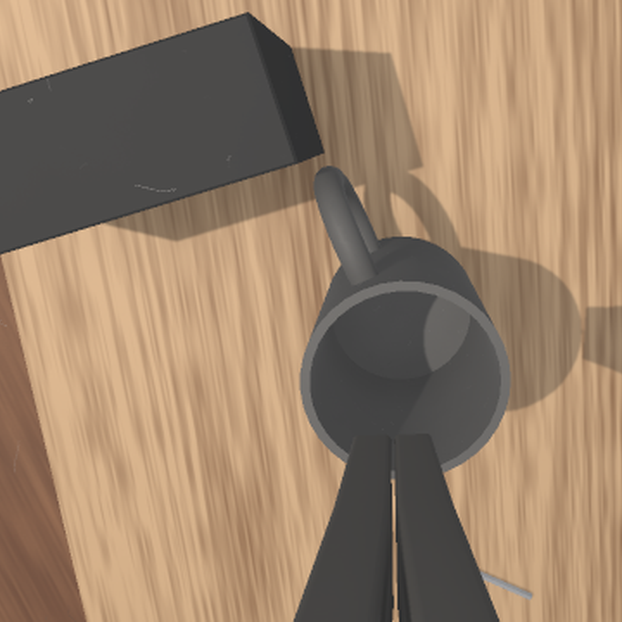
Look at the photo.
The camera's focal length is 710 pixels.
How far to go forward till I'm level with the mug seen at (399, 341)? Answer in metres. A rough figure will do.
0.17
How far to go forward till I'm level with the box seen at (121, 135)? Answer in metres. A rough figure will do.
0.09
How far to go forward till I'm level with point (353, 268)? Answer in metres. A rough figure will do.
0.10
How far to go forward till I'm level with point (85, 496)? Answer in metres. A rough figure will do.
0.17
